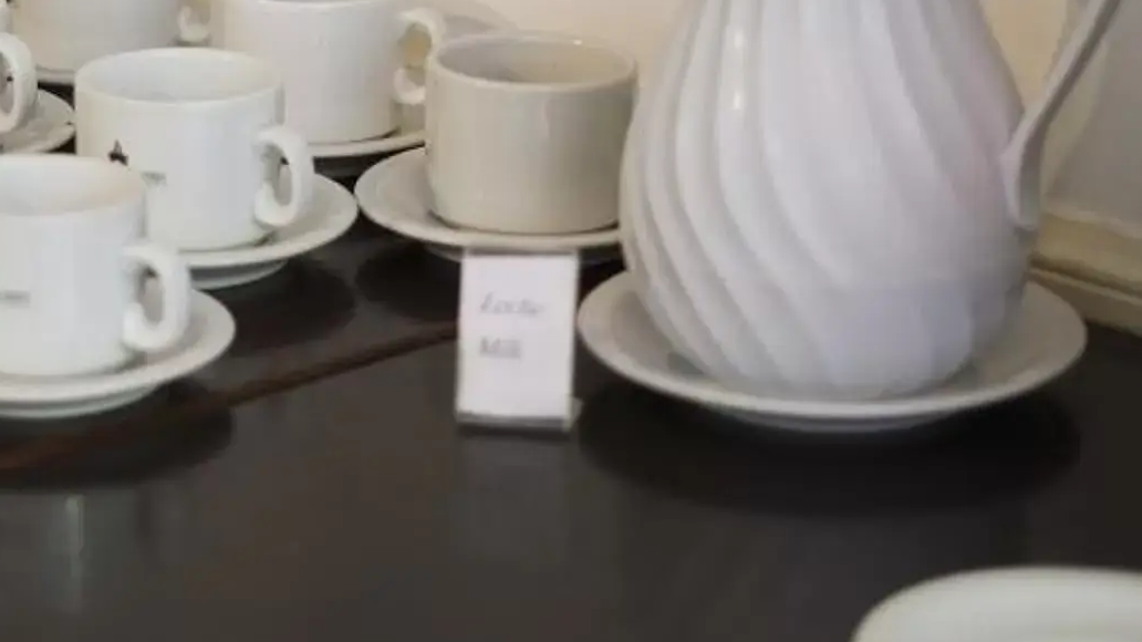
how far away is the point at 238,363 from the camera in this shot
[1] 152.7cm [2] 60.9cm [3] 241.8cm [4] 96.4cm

3

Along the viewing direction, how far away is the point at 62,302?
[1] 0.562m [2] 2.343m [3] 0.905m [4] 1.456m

2

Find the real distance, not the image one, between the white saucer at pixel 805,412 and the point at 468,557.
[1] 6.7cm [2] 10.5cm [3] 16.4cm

3

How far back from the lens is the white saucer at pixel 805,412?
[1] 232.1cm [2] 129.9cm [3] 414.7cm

1

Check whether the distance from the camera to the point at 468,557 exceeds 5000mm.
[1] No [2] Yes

1

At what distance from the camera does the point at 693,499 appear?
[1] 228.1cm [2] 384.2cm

1

